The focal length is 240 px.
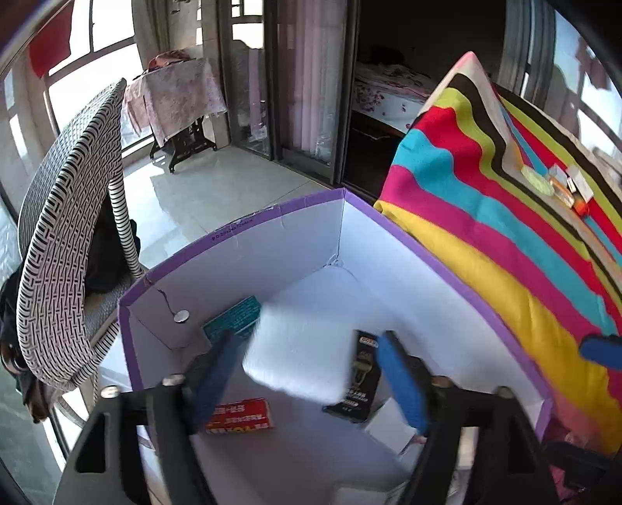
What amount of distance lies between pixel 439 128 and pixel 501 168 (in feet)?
0.492

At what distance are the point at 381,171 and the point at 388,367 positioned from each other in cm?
142.2

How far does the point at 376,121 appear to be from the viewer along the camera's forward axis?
1.406 meters

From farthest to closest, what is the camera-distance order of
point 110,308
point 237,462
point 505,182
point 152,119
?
point 152,119, point 110,308, point 505,182, point 237,462

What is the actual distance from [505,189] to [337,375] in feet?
0.984

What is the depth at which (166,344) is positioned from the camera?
20.6 centimetres

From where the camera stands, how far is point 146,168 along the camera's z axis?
145.2 centimetres

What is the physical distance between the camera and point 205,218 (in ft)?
3.544

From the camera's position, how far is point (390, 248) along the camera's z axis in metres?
0.212

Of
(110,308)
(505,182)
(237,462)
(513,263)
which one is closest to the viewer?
(513,263)

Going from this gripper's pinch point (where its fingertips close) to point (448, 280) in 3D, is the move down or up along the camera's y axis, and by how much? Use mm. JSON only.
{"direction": "up", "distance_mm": 24}

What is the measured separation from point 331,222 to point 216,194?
3.684ft

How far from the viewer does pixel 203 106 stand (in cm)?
115.0

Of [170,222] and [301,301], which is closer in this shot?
[301,301]

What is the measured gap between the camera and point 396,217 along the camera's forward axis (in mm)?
177

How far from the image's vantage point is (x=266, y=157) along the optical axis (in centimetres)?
136.9

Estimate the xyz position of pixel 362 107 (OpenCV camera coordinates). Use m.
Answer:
(0.392, -1.139, 1.410)

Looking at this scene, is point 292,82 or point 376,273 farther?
point 292,82

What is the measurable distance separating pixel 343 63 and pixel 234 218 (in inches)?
33.61

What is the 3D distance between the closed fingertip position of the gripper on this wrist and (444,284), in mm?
118

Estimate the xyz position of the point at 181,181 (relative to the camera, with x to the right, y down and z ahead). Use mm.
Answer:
(-787, -526, 1287)

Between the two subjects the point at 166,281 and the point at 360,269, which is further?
the point at 360,269

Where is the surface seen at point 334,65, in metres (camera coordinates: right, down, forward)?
(0.118, -0.892, 0.786)

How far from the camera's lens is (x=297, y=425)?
186mm

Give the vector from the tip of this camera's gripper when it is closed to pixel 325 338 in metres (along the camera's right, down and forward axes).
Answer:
(0.019, 0.043, 0.118)

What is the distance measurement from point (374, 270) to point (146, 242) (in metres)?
1.155

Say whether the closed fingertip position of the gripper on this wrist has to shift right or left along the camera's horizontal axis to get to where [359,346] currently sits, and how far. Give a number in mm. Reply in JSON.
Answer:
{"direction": "right", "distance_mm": 48}
